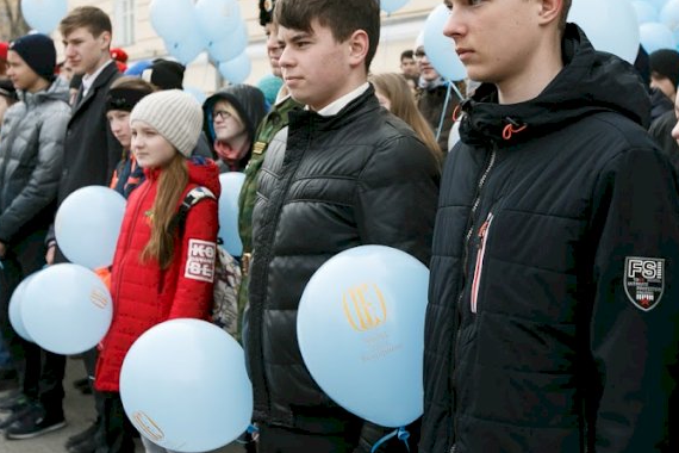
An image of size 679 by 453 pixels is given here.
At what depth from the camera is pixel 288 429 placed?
8.44 feet

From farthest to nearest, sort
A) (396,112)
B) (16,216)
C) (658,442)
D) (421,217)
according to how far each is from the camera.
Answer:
(16,216) > (396,112) > (421,217) > (658,442)

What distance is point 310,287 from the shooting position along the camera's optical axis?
7.07 ft

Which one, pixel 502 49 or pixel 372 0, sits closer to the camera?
pixel 502 49

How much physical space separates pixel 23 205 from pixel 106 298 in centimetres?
184

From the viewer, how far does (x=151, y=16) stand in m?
7.18

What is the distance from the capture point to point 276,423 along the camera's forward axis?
2588mm

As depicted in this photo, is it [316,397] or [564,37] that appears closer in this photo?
[564,37]

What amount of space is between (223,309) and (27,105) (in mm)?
2680

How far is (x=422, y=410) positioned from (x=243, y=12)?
45.9 feet

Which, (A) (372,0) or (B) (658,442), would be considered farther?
(A) (372,0)

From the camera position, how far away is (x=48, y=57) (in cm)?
572

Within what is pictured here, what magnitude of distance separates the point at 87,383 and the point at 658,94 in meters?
4.08

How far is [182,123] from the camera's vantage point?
12.0ft

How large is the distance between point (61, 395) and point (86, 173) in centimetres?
141

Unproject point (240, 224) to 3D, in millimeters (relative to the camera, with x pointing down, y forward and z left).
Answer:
(-7, 3312, 365)

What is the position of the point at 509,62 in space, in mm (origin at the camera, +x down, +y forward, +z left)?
(-315, 1752, -326)

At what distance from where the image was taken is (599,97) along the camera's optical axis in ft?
5.52

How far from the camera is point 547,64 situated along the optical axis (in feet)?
5.81

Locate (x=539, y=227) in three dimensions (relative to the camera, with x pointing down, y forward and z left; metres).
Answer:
(0.00, 1.67, -0.36)

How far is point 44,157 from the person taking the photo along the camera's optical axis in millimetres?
5279

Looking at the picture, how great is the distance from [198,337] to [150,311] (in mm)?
865

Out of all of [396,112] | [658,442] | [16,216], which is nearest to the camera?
[658,442]
